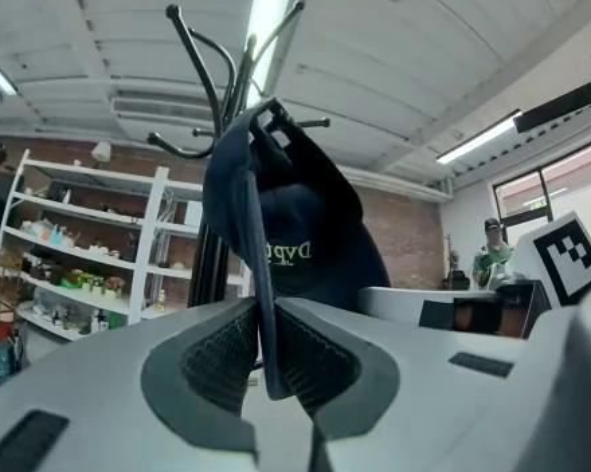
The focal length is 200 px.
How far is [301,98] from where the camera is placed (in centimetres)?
182.3

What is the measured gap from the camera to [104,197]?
1848 millimetres

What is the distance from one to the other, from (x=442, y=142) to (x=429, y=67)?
4.650 feet

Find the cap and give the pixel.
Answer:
[289, 221]

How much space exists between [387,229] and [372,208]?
0.438 m

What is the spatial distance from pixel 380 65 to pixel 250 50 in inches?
66.58

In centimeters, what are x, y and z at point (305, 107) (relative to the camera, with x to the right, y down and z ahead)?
(14.7, -139.5, 196.1)

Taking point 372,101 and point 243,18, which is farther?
point 372,101

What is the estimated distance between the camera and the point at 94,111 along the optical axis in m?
1.629

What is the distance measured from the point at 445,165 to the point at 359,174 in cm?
176.0

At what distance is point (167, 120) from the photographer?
1708 millimetres

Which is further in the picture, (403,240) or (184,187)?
(403,240)

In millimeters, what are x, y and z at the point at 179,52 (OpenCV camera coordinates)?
(-976, -1582, 1140)

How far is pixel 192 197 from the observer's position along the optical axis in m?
2.018

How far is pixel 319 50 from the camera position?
125.2 centimetres

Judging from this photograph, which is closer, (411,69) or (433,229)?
(411,69)

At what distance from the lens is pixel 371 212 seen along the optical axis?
126.43 inches

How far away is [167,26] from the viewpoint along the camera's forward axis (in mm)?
863
